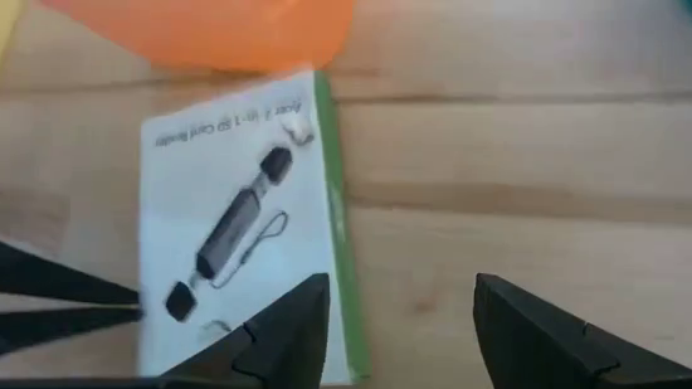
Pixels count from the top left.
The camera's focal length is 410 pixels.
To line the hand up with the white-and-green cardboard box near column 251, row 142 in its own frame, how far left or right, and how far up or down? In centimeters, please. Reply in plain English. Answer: To line the gripper up with the white-and-green cardboard box near column 251, row 142 in its own frame, it should move 5.9 centimeters to the left and 3.0 centimeters up.
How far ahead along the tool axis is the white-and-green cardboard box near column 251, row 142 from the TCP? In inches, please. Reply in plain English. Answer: Ignoring sideways offset, the white-and-green cardboard box near column 251, row 142 is ahead of the fingertips along the tool axis by 2.8 inches.
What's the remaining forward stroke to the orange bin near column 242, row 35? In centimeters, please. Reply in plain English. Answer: Along where the gripper points, the separation between its tips and the orange bin near column 242, row 35 is 7.7 centimeters.
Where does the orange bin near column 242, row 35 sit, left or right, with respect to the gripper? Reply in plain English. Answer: Relative to the end effector, the orange bin near column 242, row 35 falls on the left.
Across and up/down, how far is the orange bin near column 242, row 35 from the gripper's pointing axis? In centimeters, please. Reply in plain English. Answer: The sideways and vertical offset from the gripper's axis to the orange bin near column 242, row 35 is 6.0 centimeters to the left and 7.0 centimeters up.
